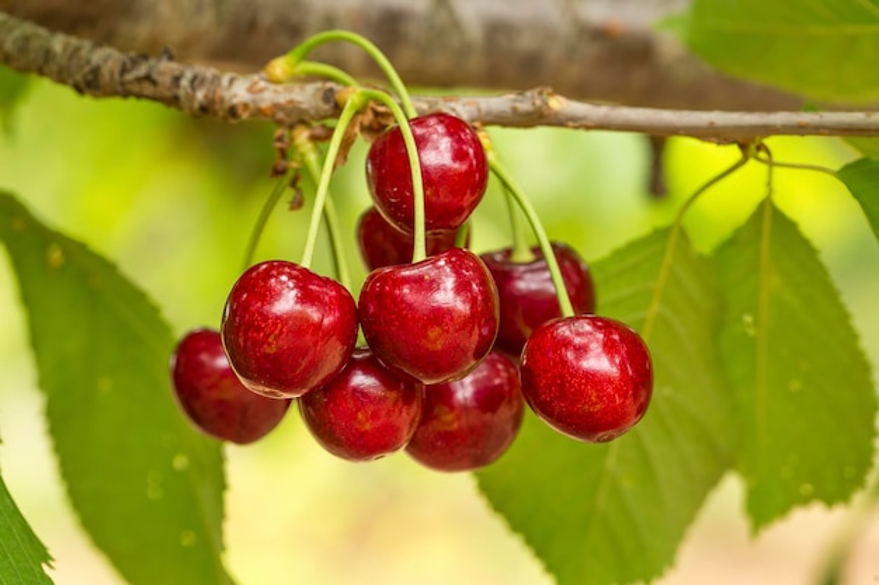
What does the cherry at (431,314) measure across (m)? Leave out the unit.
0.023
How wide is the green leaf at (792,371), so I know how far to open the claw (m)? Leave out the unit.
0.030
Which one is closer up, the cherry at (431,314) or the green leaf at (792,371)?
cherry
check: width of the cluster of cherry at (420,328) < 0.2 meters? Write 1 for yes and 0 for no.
1
